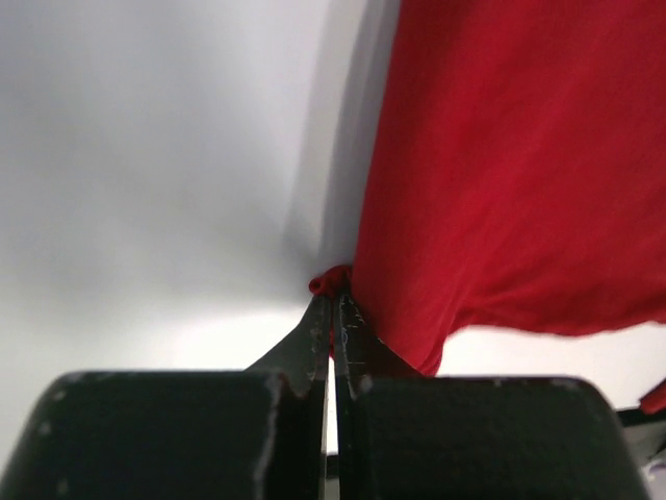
Operator: camera to pixel (137, 107) distance pls
Robot: 100 millimetres
Operator: how far away is pixel (530, 222) from the camera in this shot
Robot: 158 millimetres
Operator: How far is pixel (609, 231) located from pixel (429, 197)?
Robot: 96 millimetres
Operator: Give the 3D distance separating pixel (530, 222) and pixel (396, 294).
Robot: 61 millimetres
